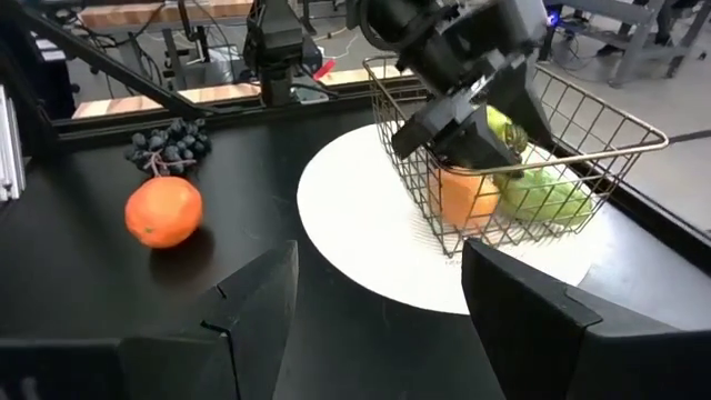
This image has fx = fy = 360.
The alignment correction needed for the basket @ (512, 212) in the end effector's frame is 166 mm to the right and 100 mm down.
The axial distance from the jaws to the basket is 271 mm.
